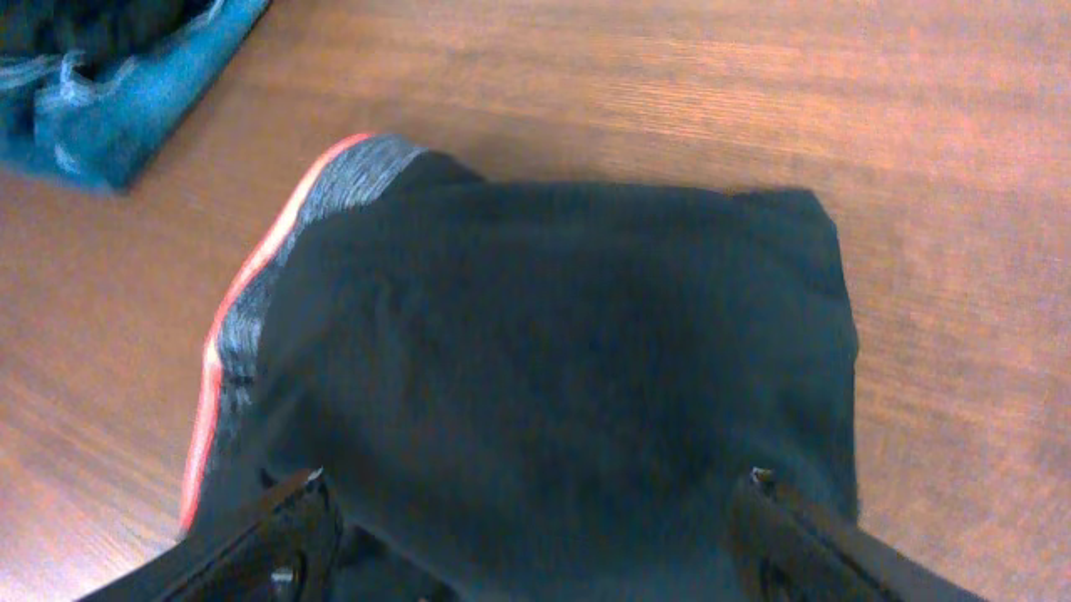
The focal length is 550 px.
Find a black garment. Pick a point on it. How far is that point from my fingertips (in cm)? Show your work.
Where the fingertips would meet: at (529, 498), depth ~ 9.5 cm
Black garment: at (556, 348), depth ~ 19.5 cm
Forward = object depth - fingertip depth = 19.5 - 9.5 = 10.0 cm
Right of the fingertips ~ 0.9 cm
Down from the fingertips ~ -1.7 cm
Distance = sqrt(forward**2 + right**2 + down**2) = sqrt(10.0**2 + 0.9**2 + (-1.7)**2) = 10.2 cm
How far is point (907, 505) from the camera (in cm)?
17.9
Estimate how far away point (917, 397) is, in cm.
19.0
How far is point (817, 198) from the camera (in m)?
0.229
